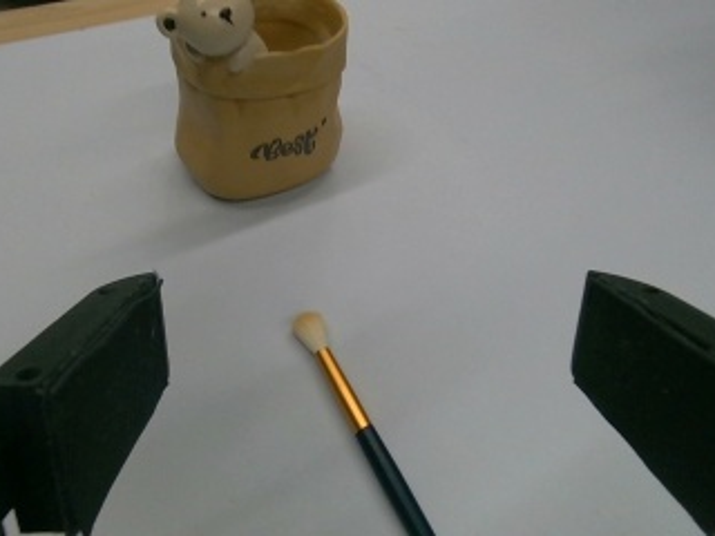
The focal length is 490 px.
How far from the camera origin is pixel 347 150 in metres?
0.280

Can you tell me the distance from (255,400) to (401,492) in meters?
0.062

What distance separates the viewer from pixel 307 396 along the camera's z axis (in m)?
0.187

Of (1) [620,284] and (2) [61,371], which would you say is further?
(1) [620,284]

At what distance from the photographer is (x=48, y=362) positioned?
0.061 metres

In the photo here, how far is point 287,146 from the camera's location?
0.226m

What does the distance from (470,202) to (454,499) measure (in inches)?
5.98

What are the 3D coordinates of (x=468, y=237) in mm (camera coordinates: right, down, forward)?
(55, -15, 249)

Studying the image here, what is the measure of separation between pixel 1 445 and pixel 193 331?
0.142m

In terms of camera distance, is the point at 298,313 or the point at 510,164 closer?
the point at 298,313

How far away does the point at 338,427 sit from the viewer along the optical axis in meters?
0.181

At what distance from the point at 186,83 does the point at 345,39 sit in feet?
0.236

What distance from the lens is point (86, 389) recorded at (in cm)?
6.5

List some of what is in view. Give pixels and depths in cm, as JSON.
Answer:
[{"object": "brush", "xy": [354, 416], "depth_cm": 18.1}, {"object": "tan pot", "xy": [264, 101], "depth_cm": 20.5}]

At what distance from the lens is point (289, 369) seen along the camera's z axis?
193mm

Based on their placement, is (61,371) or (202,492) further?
(202,492)

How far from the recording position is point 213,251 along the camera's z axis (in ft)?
0.738

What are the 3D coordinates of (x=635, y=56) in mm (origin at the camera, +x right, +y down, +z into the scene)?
(211, -161, 385)
